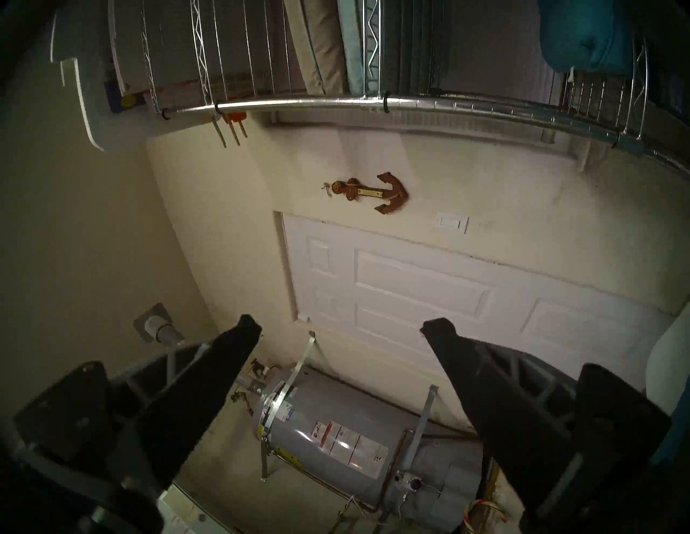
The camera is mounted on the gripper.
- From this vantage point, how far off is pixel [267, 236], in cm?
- About 147.1 centimetres.
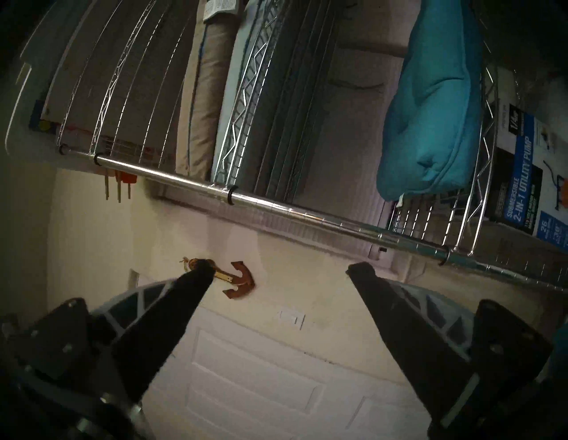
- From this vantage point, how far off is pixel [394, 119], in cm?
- About 53.7 centimetres.
